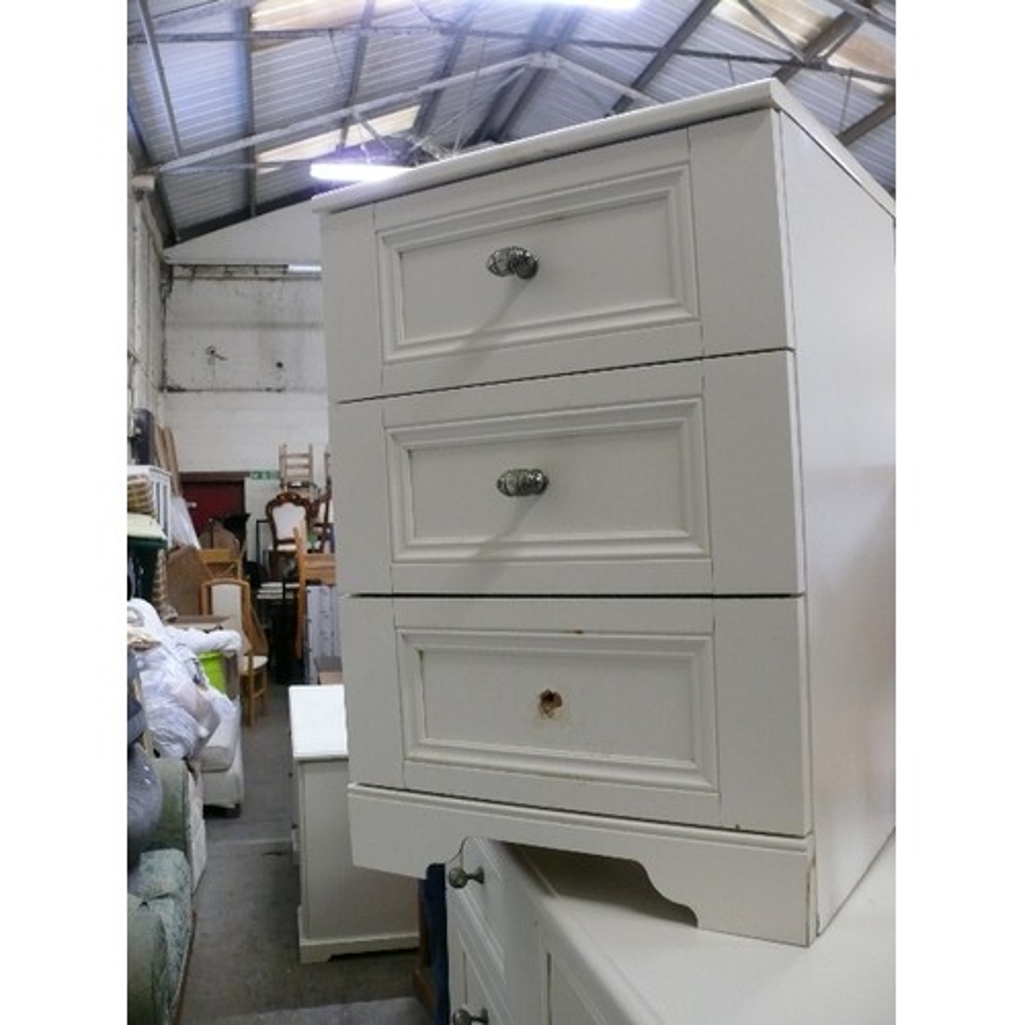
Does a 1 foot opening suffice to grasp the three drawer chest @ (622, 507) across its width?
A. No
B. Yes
A.
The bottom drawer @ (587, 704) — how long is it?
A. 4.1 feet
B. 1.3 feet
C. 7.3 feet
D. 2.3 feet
B.
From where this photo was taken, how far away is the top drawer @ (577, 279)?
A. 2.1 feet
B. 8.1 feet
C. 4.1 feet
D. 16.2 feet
C.
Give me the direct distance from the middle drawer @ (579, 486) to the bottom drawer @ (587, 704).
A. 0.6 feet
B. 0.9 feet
A.
